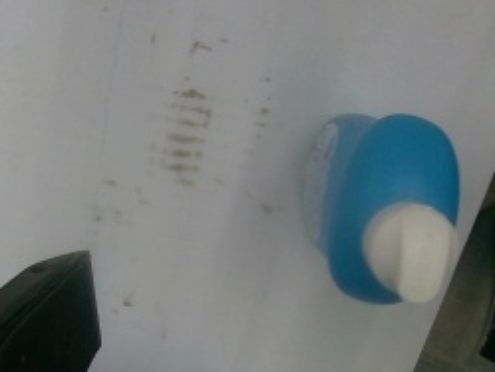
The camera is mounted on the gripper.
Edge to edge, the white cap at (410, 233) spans 3.1 centimeters.
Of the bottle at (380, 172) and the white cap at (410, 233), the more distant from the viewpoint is the bottle.
